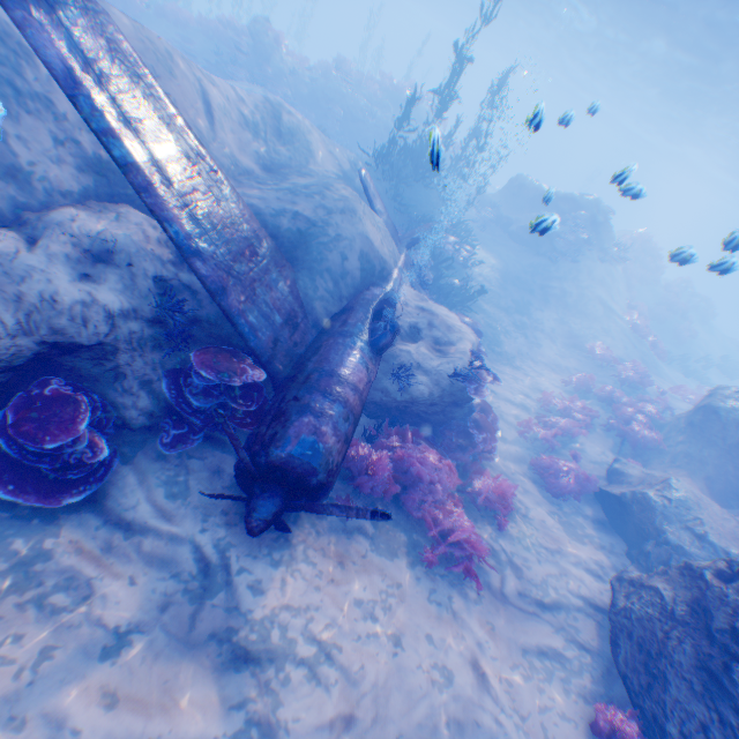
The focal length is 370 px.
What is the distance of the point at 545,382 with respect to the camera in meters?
15.5

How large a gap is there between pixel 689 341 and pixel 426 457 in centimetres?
3052

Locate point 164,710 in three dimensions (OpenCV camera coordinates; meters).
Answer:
(-2.09, 3.48, 3.77)

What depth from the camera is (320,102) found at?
22.1 m

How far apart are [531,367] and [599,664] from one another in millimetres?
11755

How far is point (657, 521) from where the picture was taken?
825cm

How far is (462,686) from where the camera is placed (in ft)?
17.2

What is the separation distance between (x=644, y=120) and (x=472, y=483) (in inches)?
2036

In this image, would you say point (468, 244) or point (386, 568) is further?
point (468, 244)

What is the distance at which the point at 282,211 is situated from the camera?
8445 mm

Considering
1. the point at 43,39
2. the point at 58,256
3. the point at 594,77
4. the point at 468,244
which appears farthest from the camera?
the point at 594,77

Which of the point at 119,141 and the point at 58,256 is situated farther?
the point at 58,256

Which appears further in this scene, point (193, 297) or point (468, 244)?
point (468, 244)

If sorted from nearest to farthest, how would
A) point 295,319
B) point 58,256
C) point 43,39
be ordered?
point 43,39 < point 58,256 < point 295,319

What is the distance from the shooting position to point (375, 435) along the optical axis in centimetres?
805

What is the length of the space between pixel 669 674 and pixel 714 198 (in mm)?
80944

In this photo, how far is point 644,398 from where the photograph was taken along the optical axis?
15.5 m

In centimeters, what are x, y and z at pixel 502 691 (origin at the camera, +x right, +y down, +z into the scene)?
(195, 470, 540)

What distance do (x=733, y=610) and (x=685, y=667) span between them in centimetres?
103

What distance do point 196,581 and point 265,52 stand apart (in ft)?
82.4

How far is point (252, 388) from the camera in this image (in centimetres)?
585

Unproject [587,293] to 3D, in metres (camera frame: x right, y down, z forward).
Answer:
(11.79, -4.10, 20.02)

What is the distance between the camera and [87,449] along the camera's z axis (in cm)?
461
